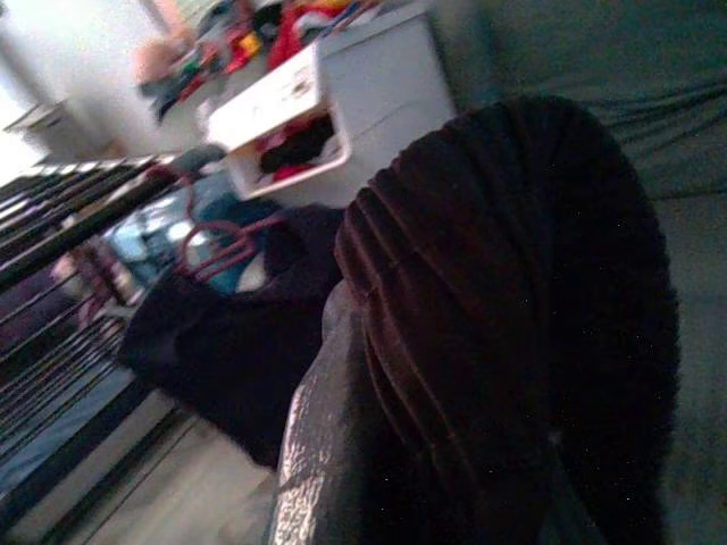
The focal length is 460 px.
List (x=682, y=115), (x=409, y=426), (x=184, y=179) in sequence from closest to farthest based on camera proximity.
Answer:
(x=409, y=426) → (x=184, y=179) → (x=682, y=115)

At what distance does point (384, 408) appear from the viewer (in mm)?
59

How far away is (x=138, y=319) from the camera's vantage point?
1.582 ft

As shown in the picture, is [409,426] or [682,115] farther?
[682,115]

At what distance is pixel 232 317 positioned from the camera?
474 millimetres

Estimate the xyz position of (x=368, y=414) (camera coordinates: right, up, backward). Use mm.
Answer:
(1, -18, -60)

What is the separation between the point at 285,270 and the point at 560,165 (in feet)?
1.365

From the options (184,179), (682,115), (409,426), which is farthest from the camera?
(682,115)

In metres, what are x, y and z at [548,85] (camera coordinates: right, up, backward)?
(0.314, 0.322, -0.772)

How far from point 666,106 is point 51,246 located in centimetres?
81.3

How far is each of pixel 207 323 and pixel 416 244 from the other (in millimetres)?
447

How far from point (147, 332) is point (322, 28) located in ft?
2.631

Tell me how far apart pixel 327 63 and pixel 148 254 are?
0.586 m

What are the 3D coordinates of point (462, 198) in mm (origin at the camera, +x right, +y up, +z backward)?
(14, 11, -65)

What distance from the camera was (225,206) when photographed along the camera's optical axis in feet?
2.862

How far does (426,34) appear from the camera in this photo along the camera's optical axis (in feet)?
2.769

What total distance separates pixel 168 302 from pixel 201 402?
0.377 feet

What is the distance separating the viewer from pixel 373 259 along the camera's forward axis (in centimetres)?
6.6

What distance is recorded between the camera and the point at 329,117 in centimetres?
78.1

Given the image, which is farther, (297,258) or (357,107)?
(357,107)

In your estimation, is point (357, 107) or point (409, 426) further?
point (357, 107)

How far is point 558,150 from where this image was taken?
0.074 m

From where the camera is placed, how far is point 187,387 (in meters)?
0.483
